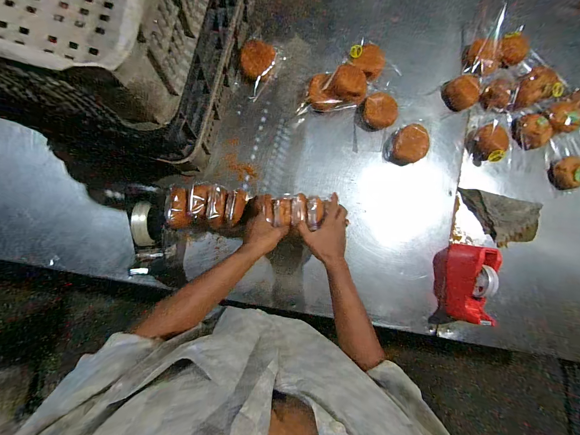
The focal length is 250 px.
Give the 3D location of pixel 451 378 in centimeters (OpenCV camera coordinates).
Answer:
(32.9, 32.9, 50.5)

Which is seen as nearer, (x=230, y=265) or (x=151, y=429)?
(x=151, y=429)

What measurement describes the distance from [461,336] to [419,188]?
408mm

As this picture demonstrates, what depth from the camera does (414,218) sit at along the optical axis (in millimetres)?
699

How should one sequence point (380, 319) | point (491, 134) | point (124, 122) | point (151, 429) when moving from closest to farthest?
point (151, 429) < point (124, 122) < point (380, 319) < point (491, 134)

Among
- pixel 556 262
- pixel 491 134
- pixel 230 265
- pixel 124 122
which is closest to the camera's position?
pixel 124 122

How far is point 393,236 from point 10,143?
971 mm

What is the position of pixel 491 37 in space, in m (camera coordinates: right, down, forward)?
(0.583, -0.522, 0.716)

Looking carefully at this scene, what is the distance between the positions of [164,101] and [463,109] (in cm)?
78.7

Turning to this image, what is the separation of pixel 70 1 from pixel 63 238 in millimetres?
490

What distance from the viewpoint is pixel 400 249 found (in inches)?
26.62

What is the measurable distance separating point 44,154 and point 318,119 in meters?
0.69

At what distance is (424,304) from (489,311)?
0.23 metres

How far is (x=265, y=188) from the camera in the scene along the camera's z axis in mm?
662

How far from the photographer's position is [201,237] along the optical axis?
0.63 meters

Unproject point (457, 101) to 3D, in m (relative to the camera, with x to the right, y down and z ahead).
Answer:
(0.488, -0.338, 0.719)

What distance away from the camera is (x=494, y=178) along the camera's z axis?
731 millimetres

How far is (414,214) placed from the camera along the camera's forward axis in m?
0.70

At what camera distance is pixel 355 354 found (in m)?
0.46

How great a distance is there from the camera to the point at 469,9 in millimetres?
721

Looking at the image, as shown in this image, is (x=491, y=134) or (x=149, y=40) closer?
(x=149, y=40)

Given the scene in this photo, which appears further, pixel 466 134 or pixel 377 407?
pixel 466 134

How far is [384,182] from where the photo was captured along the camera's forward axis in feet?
2.27
